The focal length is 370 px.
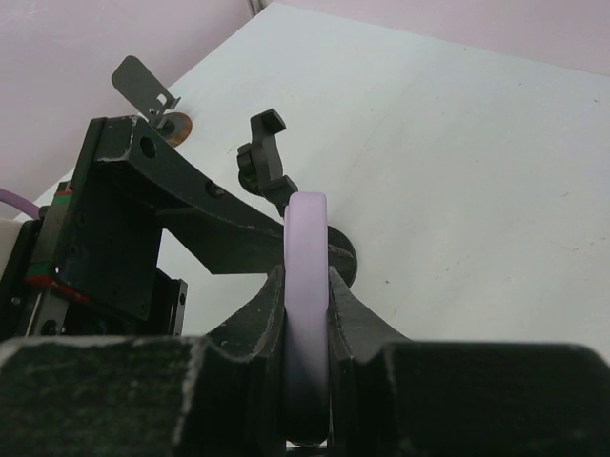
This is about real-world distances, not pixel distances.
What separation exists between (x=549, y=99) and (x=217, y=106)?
21.16 inches

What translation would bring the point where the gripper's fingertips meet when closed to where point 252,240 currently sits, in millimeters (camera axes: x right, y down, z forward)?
(-26, -12, 29)

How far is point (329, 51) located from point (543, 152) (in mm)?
416

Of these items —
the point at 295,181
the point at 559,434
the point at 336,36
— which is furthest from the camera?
the point at 336,36

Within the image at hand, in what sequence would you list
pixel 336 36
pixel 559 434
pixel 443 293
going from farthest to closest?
pixel 336 36 → pixel 443 293 → pixel 559 434

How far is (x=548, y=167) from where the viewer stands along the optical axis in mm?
482

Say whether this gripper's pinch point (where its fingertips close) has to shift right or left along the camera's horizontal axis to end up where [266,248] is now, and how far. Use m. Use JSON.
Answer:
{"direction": "left", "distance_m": 0.020}

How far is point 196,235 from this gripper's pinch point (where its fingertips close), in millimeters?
59

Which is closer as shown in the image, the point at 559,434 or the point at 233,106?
the point at 559,434

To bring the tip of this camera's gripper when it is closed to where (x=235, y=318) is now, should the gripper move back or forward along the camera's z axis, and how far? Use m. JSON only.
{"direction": "back", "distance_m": 0.058}

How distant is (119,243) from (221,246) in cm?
5.1

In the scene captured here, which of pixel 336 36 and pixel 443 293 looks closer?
pixel 443 293

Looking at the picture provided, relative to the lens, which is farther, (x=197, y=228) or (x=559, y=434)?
(x=197, y=228)

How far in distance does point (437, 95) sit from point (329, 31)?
0.282m

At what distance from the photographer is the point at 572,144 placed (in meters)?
0.493

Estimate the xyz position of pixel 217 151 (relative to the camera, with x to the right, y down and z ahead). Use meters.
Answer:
(-0.151, -0.131, 0.613)

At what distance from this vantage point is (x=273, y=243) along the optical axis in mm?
181

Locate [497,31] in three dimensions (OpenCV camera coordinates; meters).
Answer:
(0.299, -0.318, 0.587)

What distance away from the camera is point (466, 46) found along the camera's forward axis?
636mm

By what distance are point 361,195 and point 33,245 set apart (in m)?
0.429

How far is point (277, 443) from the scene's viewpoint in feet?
0.288

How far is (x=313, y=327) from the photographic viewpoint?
0.342 feet

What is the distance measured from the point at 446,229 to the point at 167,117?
0.517 meters

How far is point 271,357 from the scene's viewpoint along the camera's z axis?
0.235 ft

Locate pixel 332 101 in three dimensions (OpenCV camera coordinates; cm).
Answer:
(3.8, -21.8, 62.6)

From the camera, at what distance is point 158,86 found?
1.977 ft

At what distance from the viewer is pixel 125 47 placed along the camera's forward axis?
2.258 ft
